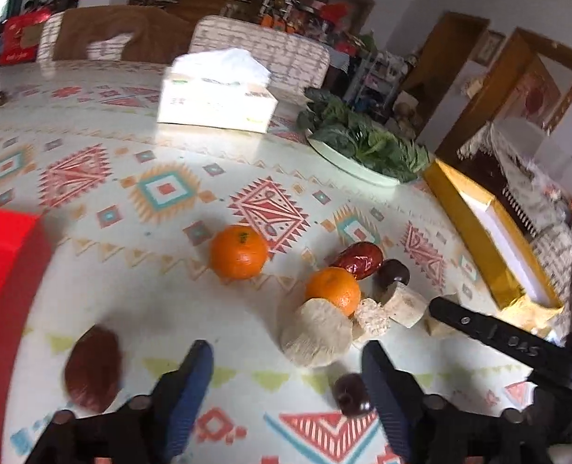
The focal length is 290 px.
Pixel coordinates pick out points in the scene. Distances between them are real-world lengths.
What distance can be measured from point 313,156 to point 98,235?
10.97 inches

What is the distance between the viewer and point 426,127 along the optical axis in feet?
9.427

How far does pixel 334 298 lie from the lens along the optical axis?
0.170 metres

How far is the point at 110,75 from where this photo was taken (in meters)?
0.396

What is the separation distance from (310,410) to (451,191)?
0.429m

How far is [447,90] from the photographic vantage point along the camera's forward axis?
256.2cm

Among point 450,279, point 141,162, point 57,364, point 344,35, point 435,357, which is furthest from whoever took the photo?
point 344,35

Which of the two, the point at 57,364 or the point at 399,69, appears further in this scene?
the point at 399,69

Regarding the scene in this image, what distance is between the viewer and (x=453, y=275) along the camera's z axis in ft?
0.982

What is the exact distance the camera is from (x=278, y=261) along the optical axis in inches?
8.42

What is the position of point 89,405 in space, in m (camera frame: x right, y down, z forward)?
(-0.089, 0.073, 0.087)

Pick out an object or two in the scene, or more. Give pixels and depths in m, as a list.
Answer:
- dark red date (359, 260): 0.210 m
- pale chunk (317, 336): 0.142 m
- tissue box (219, 96): 0.303 m
- small dark fruit (349, 394): 0.135 m

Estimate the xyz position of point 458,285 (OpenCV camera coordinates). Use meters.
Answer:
(0.203, 0.058, 0.290)

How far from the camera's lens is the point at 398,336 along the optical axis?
203mm

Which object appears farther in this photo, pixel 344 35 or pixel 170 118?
pixel 344 35

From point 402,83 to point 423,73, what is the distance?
1.216 feet

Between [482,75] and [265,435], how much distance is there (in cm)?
321.1

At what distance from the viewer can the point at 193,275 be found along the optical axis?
0.586ft
